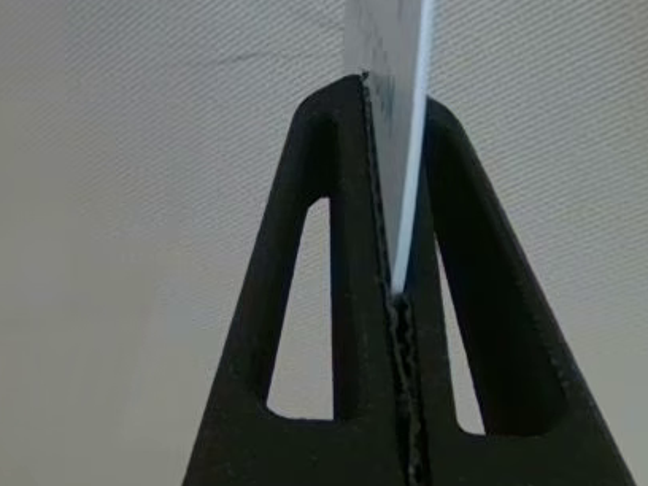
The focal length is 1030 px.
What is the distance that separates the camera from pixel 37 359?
0.343m

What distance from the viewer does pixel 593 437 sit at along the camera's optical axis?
8.3cm

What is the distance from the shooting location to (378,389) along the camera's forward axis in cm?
8.8

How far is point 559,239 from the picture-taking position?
0.773 feet

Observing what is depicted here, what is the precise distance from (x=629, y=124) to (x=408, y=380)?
0.450 ft

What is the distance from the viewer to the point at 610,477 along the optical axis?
8.0cm

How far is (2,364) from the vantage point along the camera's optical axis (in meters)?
0.353

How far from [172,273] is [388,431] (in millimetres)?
212

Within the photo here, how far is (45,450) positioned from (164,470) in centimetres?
5.1

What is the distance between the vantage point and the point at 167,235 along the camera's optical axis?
282 mm

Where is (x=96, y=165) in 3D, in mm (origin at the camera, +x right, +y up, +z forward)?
(-62, 21, 274)

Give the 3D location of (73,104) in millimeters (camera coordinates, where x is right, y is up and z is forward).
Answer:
(-66, 36, 263)

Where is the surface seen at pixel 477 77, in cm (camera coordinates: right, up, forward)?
(3.2, 3.5, 21.7)

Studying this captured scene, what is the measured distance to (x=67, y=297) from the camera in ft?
1.035

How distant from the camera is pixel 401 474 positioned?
8.0 cm
